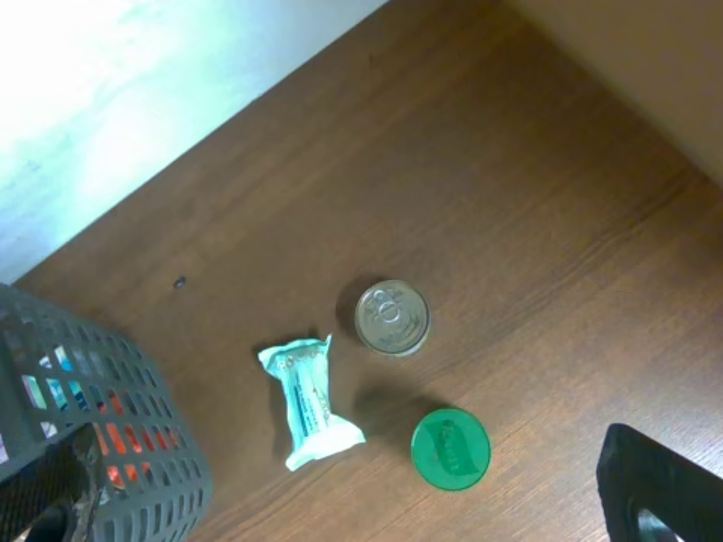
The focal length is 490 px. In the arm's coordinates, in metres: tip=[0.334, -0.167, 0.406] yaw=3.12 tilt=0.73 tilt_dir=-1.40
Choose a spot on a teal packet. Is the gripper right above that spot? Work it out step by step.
Teal packet: pixel (326, 434)
Where the gripper would land: (421, 421)
Error right in the picture ≈ -0.090 m
Error up in the picture ≈ -0.013 m
Picture right, in the arm's axes = (cos(yaw), sin(yaw)) = (cos(3.12), sin(3.12)) = (-1.000, 0.022)
Picture up, in the arm's axes = (-sin(yaw), cos(yaw)) = (-0.022, -1.000)
Move = error right × picture right + error up × picture up = -0.090 × (-1.000, 0.022) + (-0.013) × (-0.022, -1.000) = (0.090, 0.011) m
New position = tip + move = (0.334, -0.167) + (0.090, 0.011) = (0.424, -0.156) m
Distance to move = √(0.090² + 0.011²) = 0.091 m
Lined up (within 0.02 m)? 0.091 ≥ 0.02, so no
